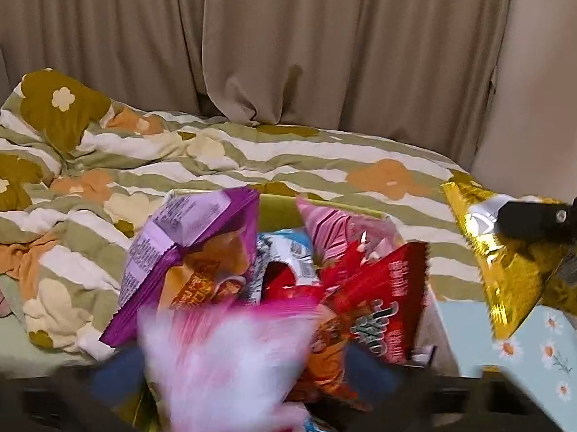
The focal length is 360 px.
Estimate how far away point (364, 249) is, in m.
0.272
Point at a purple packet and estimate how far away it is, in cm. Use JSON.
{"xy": [185, 221], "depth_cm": 22.4}
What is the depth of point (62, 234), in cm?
69.9
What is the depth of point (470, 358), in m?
0.388
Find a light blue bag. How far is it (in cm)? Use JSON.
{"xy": [546, 356], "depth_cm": 38.9}
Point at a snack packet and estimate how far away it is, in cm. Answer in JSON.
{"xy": [175, 265], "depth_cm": 22.6}
